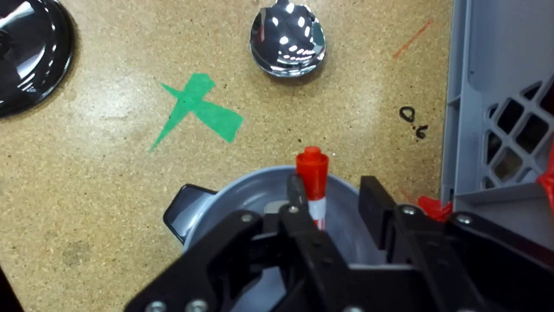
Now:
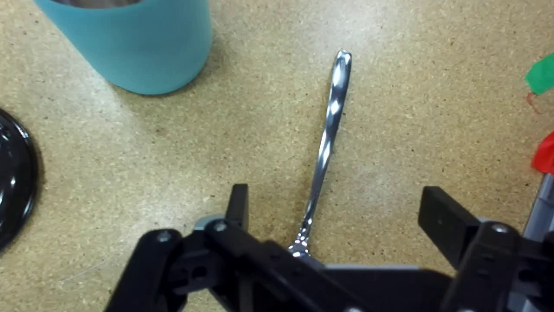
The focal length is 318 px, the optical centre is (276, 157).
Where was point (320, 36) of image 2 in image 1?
out of view
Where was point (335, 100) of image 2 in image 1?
out of view
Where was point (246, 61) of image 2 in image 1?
out of view
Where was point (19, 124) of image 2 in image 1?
out of view
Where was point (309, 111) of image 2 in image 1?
out of view
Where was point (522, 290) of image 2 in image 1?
on the gripper
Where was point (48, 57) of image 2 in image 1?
out of view
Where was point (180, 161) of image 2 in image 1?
out of view
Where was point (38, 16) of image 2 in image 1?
out of view
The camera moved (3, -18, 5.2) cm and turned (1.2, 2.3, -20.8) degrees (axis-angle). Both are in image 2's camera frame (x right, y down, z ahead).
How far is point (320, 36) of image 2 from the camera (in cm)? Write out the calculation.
In image 1: out of view, so can't triangulate
Estimated depth ≈ 26.0 cm
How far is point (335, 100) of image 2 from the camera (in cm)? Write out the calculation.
In image 1: out of view, so can't triangulate
Estimated depth ≈ 24.3 cm
